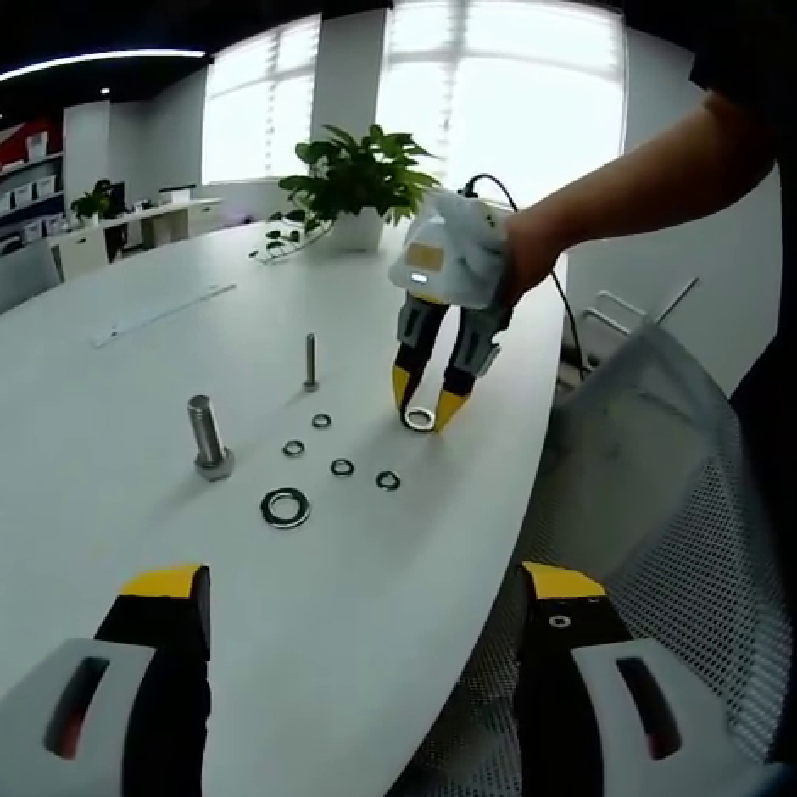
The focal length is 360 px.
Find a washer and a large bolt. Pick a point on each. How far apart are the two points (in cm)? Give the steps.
Washer: pixel (277, 521), depth ≈ 23.9 cm
Large bolt: pixel (214, 462), depth ≈ 25.6 cm
Offset in the image plane ≈ 6.5 cm
Depth offset = 25.6 - 23.9 = 1.7 cm
Straight-line distance = √(offset in the image plane² + depth offset²) = √(6.5² + 1.7²) = 6.7 cm
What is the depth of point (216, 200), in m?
2.68
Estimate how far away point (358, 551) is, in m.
0.22
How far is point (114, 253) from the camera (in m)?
2.27
